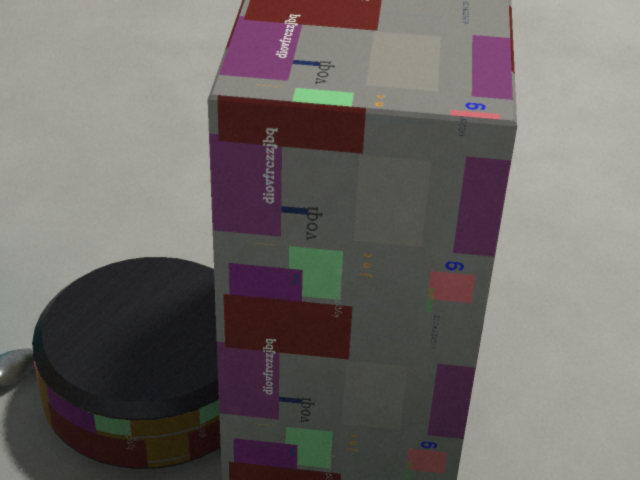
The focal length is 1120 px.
camera depth of the can @ 132,363 = 39.9 cm
camera depth of the point at 559,90 = 61.7 cm
camera depth of the point at 496,82 = 23.3 cm
camera depth of the point at 481,417 = 43.1 cm
camera depth of the point at 490,295 = 48.5 cm
camera depth of the point at 83,253 = 49.8 cm
the point at 134,218 vs the point at 390,386 depth delta = 24.5 cm
